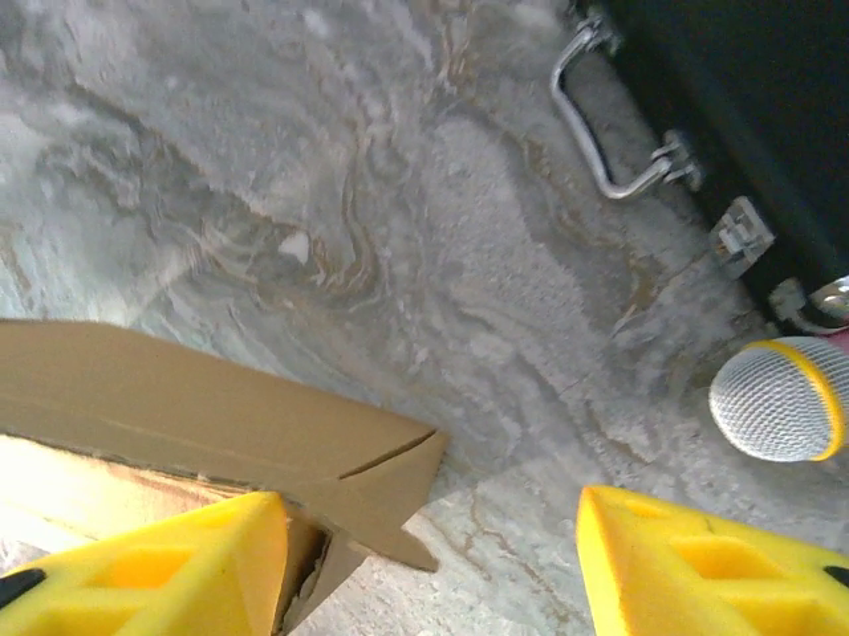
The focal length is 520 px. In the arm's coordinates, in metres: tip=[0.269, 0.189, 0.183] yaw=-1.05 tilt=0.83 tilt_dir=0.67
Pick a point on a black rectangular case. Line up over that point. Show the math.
Black rectangular case: pixel (744, 106)
Going straight down, the gripper lands at: (487, 517)
Offset right in the image ≈ 0.124 m
Offset up in the image ≈ 0.164 m
Image right, in the arm's axes = (cos(yaw), sin(yaw)) = (cos(-1.05), sin(-1.05)) = (0.498, -0.867)
Image up, in the arm's axes = (-sin(yaw), cos(yaw)) = (0.867, 0.498)
Move = offset right * image right + offset up * image up = 0.124 * (0.498, -0.867) + 0.164 * (0.867, 0.498) = (0.204, -0.026) m
Target = tip + move = (0.269, 0.189) + (0.204, -0.026) = (0.473, 0.163) m
Length of the move = sqrt(0.204^2 + (-0.026)^2) = 0.206 m
Lined up before moving (within 0.02 m)? 0.206 >= 0.02, so no
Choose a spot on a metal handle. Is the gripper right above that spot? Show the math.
Metal handle: pixel (579, 135)
Going straight down, the gripper lands at: (487, 517)
Offset right in the image ≈ 0.065 m
Offset up in the image ≈ 0.205 m
Image right, in the arm's axes = (cos(yaw), sin(yaw)) = (cos(-1.05), sin(-1.05)) = (0.498, -0.867)
Image up, in the arm's axes = (-sin(yaw), cos(yaw)) = (0.867, 0.498)
Move = offset right * image right + offset up * image up = 0.065 * (0.498, -0.867) + 0.205 * (0.867, 0.498) = (0.210, 0.046) m
Target = tip + move = (0.269, 0.189) + (0.210, 0.046) = (0.479, 0.235) m
Length of the move = sqrt(0.210^2 + 0.046^2) = 0.215 m
Lined up (within 0.02 m)? 0.215 >= 0.02, so no
